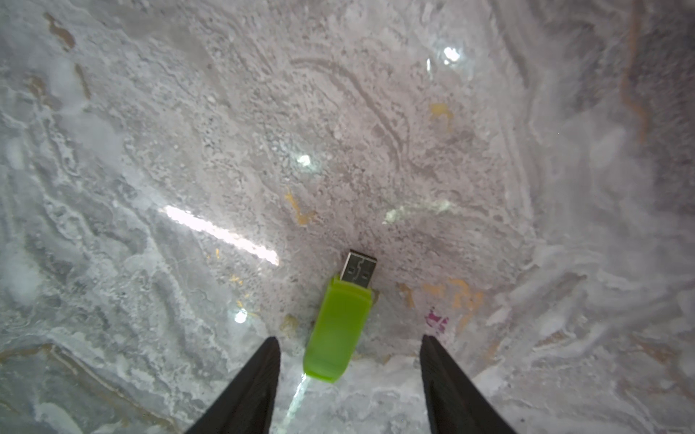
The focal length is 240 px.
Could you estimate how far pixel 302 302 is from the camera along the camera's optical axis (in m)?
0.105

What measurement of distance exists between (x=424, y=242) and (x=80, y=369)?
0.532 feet

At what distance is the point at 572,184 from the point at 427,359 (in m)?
0.085

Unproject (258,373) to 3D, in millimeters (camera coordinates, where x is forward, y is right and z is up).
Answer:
(75, -28, -46)

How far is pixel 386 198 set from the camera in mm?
96

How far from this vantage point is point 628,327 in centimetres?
11.0

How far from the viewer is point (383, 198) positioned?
0.096 meters

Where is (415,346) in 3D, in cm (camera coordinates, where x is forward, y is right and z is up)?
(11.0, 3.1, -5.6)

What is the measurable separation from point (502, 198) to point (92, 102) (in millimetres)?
156

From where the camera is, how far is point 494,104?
0.292ft

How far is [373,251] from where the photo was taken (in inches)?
3.95

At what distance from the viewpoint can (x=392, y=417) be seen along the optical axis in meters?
0.119

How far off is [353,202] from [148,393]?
0.416 feet

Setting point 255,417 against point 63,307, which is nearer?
point 255,417

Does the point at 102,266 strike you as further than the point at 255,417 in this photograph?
Yes

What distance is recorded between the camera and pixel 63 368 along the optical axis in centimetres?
11.0
